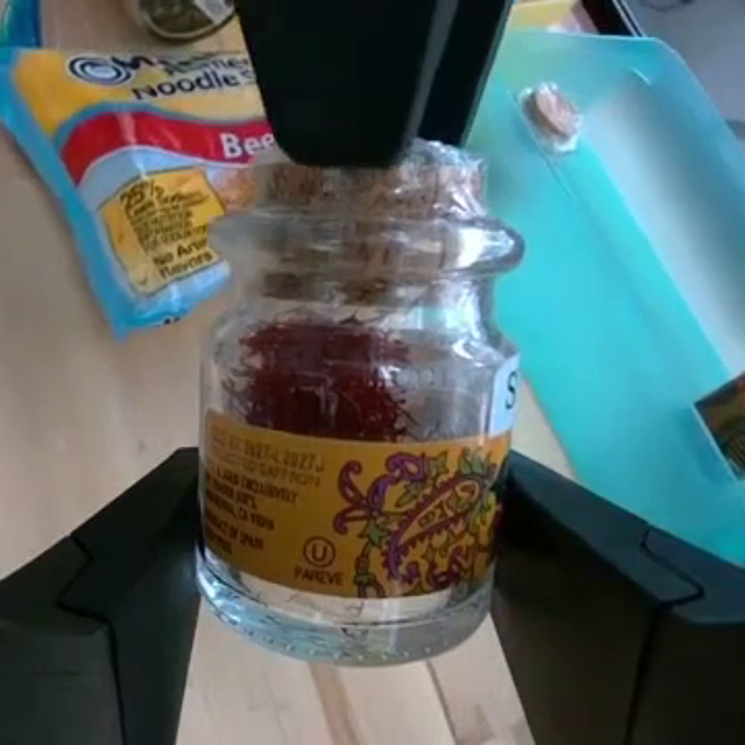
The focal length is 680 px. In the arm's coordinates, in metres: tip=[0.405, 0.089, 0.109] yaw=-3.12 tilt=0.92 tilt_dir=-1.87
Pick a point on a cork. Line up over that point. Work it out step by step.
Cork: at (352, 189)
Going straight down, the gripper lands at: (350, 481)
Gap right in the picture ≈ -0.022 m
Gap up in the picture ≈ 0.017 m
Picture right, in the arm's axes = (cos(yaw), sin(yaw)) = (cos(-3.12), sin(-3.12)) = (-1.000, -0.022)
Picture up, in the arm's axes = (-sin(yaw), cos(yaw)) = (0.022, -1.000)
Move = gap right · picture right + gap up · picture up = -0.022 · (-1.000, -0.022) + 0.017 · (0.022, -1.000) = (0.022, -0.017) m
New position = tip + move = (0.405, 0.089) + (0.022, -0.017) = (0.427, 0.072) m
Distance to move = √(0.022² + (-0.017)²) = 0.028 m
Already lined up (within 0.02 m)? 0.028 ≥ 0.02, so no
